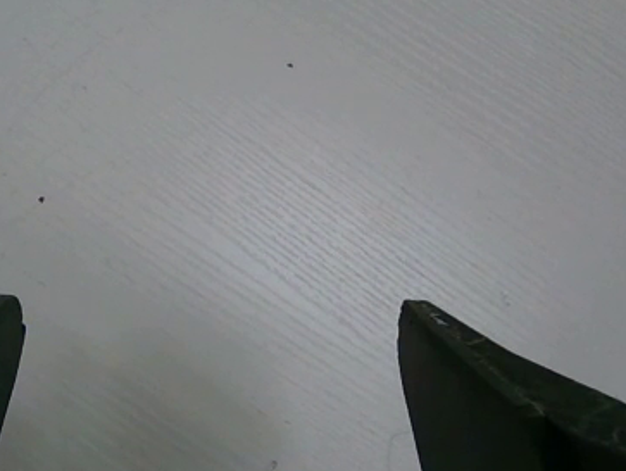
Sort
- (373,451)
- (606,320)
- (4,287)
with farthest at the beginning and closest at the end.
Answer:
(606,320)
(373,451)
(4,287)

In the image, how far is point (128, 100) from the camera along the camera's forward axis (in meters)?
0.267

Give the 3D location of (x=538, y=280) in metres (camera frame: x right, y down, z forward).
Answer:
(0.092, 0.018, 0.291)

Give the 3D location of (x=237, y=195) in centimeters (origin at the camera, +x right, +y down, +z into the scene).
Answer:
(-3.1, -1.6, 27.0)

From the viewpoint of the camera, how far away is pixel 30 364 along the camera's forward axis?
241 mm

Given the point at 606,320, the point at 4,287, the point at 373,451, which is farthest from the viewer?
the point at 606,320

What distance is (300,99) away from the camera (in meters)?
0.283

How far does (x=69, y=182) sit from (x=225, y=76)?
7.7 centimetres

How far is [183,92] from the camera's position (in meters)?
0.272

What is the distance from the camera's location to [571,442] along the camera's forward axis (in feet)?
0.252

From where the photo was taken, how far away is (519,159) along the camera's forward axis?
299mm

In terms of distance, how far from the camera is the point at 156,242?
0.259 m

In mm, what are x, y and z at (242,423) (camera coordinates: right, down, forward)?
(-27, 71, 254)

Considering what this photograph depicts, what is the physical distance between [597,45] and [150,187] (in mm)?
208

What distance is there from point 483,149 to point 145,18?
0.152 m

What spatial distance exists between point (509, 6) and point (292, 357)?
183 millimetres

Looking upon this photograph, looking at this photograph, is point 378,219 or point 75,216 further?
point 378,219

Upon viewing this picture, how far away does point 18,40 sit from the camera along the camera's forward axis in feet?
0.856

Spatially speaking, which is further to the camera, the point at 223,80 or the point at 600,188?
the point at 600,188

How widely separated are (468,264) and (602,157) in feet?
0.260

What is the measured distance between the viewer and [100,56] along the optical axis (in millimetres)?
267

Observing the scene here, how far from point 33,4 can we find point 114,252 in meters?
0.109

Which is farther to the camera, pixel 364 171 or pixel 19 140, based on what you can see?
pixel 364 171
